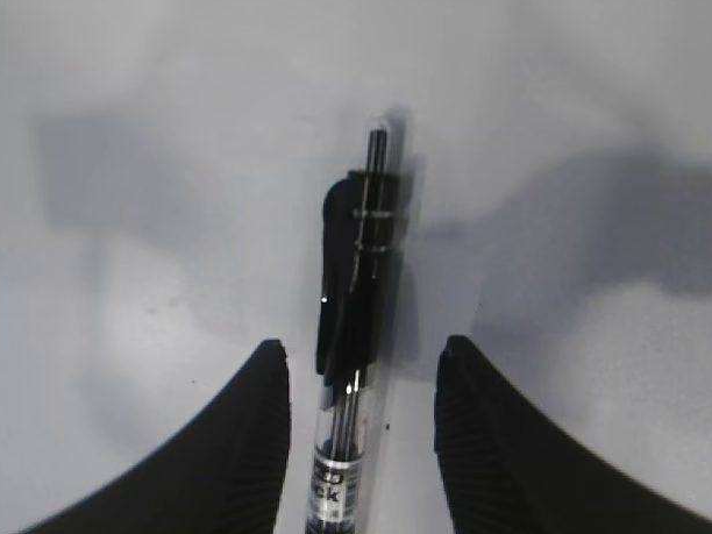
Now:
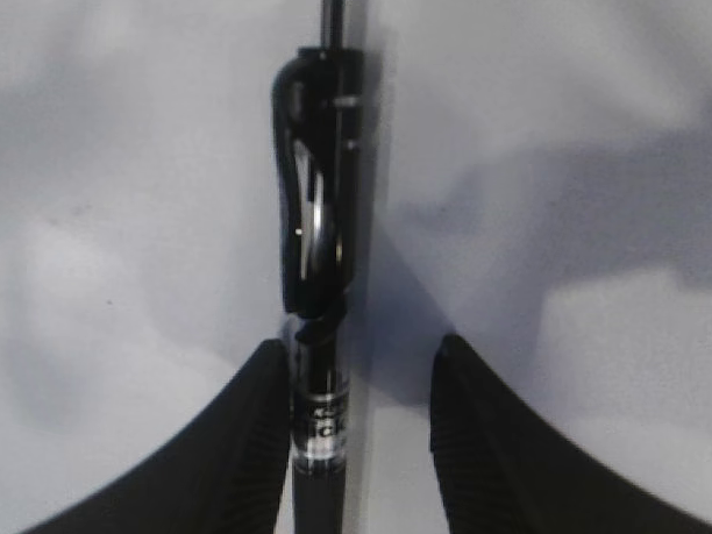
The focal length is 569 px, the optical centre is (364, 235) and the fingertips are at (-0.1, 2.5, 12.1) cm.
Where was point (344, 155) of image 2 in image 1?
[374, 256]
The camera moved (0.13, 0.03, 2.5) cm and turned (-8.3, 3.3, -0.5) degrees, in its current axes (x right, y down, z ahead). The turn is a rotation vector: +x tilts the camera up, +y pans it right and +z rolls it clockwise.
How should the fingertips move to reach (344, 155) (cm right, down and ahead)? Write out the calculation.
In image 1: (374, 256)
Lens distortion: small
With the camera's turn undone = (374, 256) rotated by (8.3, -3.3, 0.5) degrees = (341, 173)
Shift in y = 173 - 155 = 18 px
Pixels from centre = 173 - 235 = -62 px
Depth = (focal length * move down - pixels from centre * move ahead) / shift = (569 * 0.03 - (-62) * 2.5) / 18 = (17.07 - (-155)) / 18 = 172.07 / 18 = 9.6 cm
Right of the camera = (x - centre x) * depth / focal length = (344 - 364) * 9.6 / 569 = -0.3 cm
Down from the camera = (y - centre y) * depth / focal length = (155 - 235) * 9.6 / 569 = -1.3 cm
From the fingertips = (right, down, depth) - fingertips = (-0.3, -1.3, 9.6) - (-0.1, 2.5, 12.1) = (-0.2, -3.8, -2.5) cm
Would closing now pinch that exact spot? no
